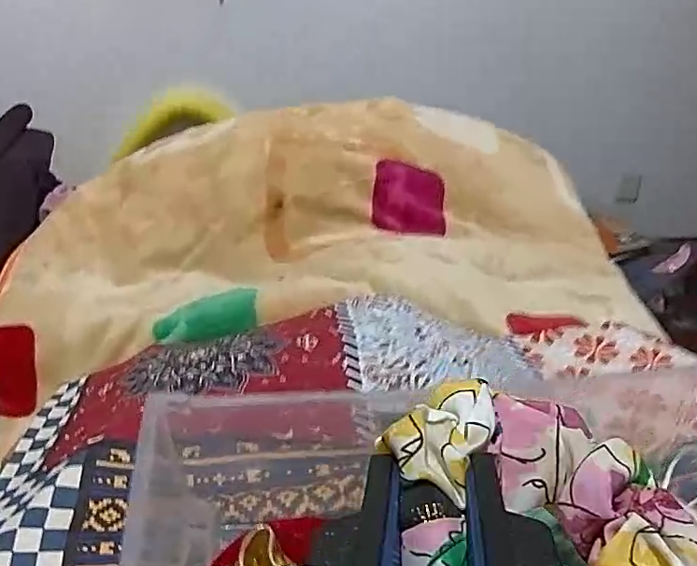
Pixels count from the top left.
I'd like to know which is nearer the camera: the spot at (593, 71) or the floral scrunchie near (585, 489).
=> The floral scrunchie near (585, 489).
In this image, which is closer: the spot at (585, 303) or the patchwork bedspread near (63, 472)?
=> The patchwork bedspread near (63, 472).
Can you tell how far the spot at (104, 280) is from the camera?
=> 570 millimetres.
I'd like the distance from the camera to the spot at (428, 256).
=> 564 millimetres.
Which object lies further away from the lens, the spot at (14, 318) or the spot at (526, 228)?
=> The spot at (526, 228).
